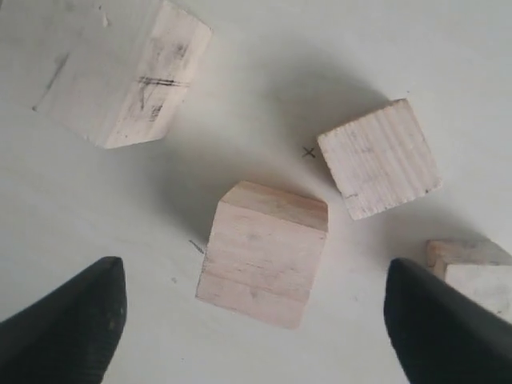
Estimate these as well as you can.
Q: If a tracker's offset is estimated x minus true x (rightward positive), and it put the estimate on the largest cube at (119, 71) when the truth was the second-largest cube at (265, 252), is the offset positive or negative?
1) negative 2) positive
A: 1
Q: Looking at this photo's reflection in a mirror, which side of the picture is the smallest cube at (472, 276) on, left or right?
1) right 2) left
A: 2
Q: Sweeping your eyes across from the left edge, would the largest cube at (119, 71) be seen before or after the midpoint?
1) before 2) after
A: 1
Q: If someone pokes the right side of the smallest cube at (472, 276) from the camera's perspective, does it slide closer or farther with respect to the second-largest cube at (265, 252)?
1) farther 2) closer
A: 2
